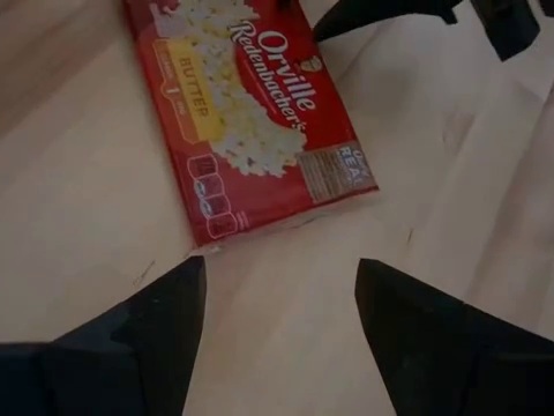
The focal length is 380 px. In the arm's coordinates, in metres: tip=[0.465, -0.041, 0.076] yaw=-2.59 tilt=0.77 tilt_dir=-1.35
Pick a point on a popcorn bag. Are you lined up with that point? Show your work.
Popcorn bag: pixel (268, 156)
Spot straight below the gripper: (227, 306)
Gap right in the image ≈ 0.015 m
Gap up in the image ≈ 0.073 m
Image right, in the arm's axes = (cos(yaw), sin(yaw)) = (cos(-2.59), sin(-2.59)) = (-0.852, -0.524)
Image up, in the arm's axes = (-sin(yaw), cos(yaw)) = (0.524, -0.852)
Move = gap right × image right + gap up × image up = 0.015 × (-0.852, -0.524) + 0.073 × (0.524, -0.852) = (0.025, -0.070) m
Goal = tip + move = (0.465, -0.041) + (0.025, -0.070) = (0.490, -0.111) m
Distance to move = √(0.025² + (-0.070)²) = 0.074 m
Lined up (within 0.02 m)? 0.074 ≥ 0.02, so no
